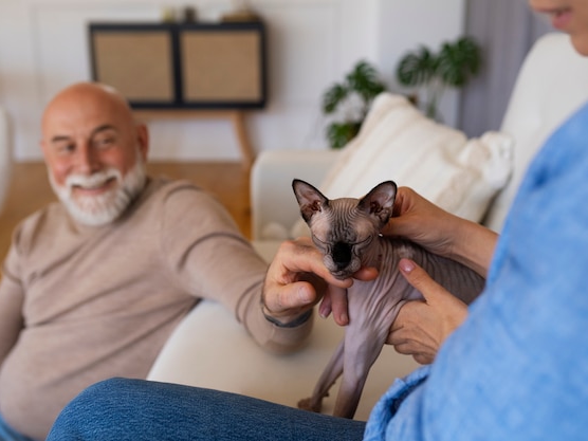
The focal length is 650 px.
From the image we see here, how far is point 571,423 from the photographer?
1.23ft

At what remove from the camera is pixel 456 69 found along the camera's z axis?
3.45 m

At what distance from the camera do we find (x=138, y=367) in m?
1.27

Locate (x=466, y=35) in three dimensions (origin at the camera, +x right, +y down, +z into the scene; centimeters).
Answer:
(100, -107, 374)

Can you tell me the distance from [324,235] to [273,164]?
137 centimetres

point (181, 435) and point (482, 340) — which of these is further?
point (181, 435)

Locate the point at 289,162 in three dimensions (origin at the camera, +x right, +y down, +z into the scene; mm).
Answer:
(-15, -183, 2035)

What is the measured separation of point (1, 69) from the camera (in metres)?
4.88

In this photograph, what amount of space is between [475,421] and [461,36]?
11.8 ft

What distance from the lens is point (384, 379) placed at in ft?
3.15

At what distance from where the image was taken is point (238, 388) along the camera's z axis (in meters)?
1.00

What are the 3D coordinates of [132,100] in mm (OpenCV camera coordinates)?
(-1140, -845, 4576)

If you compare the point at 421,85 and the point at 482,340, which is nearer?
the point at 482,340

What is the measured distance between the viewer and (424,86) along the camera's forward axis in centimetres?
386

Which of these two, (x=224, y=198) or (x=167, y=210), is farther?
(x=224, y=198)

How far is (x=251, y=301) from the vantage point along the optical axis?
108 centimetres

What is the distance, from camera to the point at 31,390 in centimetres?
131

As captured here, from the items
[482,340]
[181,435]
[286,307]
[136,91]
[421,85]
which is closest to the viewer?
[482,340]

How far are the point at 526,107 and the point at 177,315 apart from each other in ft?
2.88

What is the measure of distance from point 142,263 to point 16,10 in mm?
4230

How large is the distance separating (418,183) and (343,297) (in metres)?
0.61

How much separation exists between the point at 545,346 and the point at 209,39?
430 centimetres

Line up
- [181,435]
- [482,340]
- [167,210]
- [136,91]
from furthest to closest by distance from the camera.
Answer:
1. [136,91]
2. [167,210]
3. [181,435]
4. [482,340]
